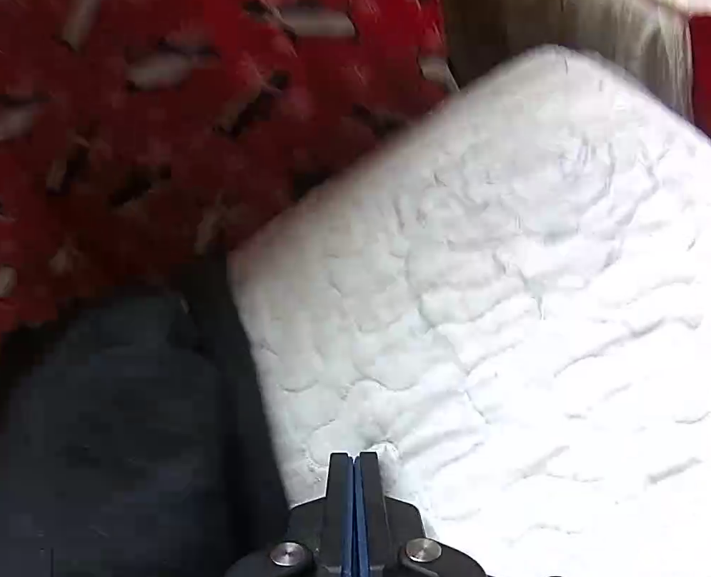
> Which one is less deep in the scene, pixel (333, 532) or pixel (303, 314)?
a. pixel (333, 532)
b. pixel (303, 314)
a.
> Next: depth of pixel (31, 178) minus depth of pixel (526, 169).
a. 40 millimeters
b. 22 millimeters
c. 72 millimeters
a.
> Which sits in front relative to the camera, pixel (596, 426) or pixel (289, 411)?
a. pixel (289, 411)
b. pixel (596, 426)
b.
> What is the distance between pixel (303, 314) and pixel (333, 532), measured point to point?
a. 116 millimeters
b. 47 millimeters
c. 74 millimeters
d. 183 millimeters
a.
> What is the depth value of pixel (481, 230)?
a. 172 millimeters
b. 113 millimeters
a.
> Estimate the real-world distance between pixel (596, 426) and pixel (289, 411).
a. 68 millimeters
b. 41 millimeters
c. 111 millimeters
c.
